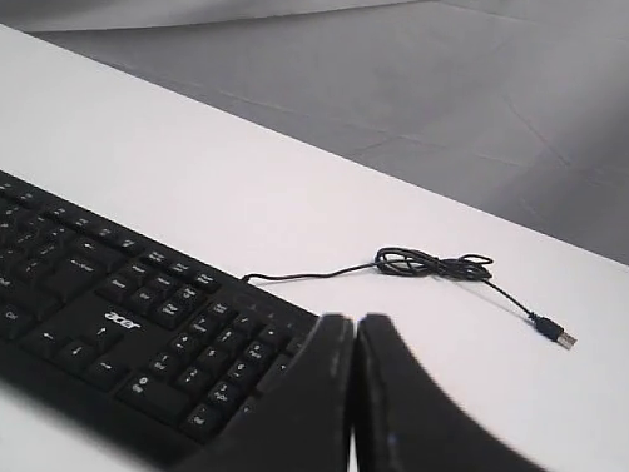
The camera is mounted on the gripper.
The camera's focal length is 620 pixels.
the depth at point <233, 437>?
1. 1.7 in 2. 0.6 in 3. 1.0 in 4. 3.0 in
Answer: 4
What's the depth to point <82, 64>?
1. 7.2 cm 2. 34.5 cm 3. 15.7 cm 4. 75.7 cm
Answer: 4
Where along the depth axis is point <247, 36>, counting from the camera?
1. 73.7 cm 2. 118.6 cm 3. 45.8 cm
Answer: 2
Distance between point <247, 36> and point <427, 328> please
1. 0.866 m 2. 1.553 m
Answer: 1
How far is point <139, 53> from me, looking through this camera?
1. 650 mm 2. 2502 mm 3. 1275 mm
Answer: 3
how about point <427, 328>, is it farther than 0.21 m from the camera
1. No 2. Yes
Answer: 2
